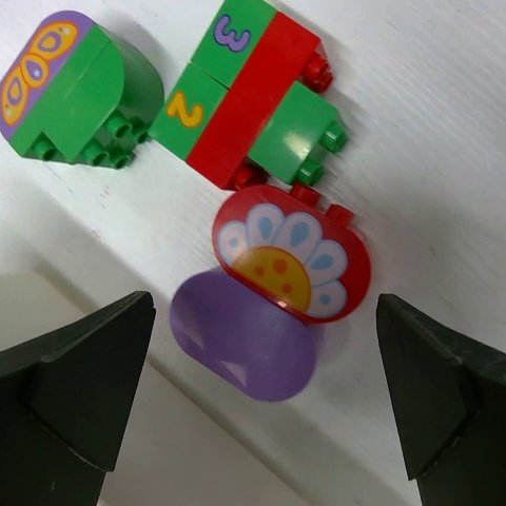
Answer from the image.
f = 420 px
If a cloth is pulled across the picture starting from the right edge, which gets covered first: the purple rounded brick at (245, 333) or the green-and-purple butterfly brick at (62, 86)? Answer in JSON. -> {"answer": "the purple rounded brick"}
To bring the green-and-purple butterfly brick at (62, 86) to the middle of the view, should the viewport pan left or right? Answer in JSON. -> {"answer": "left"}
